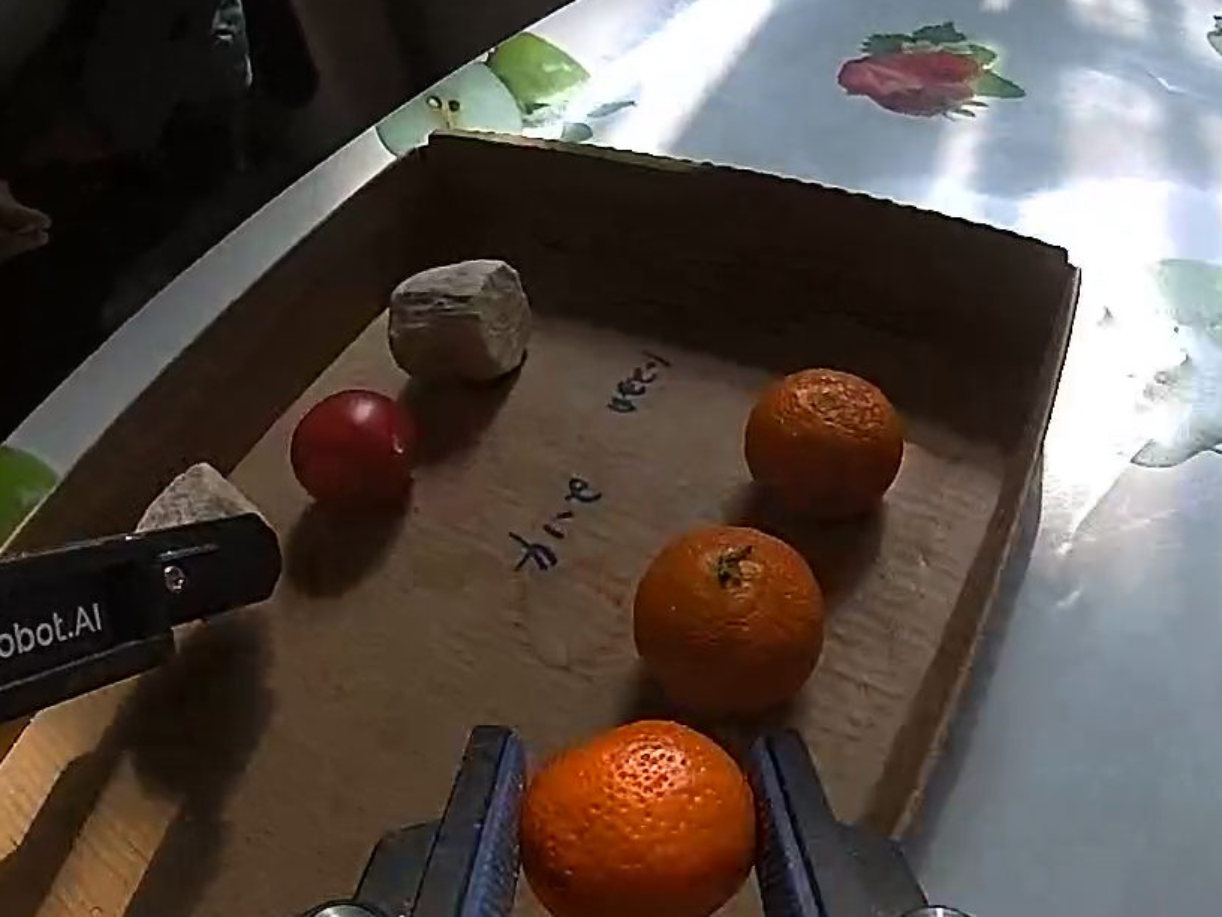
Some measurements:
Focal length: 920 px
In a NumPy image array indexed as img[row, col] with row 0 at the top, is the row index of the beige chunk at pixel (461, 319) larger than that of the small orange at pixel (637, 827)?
No
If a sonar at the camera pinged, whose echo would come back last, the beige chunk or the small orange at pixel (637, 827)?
The beige chunk
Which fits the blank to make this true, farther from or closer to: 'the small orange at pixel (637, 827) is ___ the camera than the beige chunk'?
Closer to
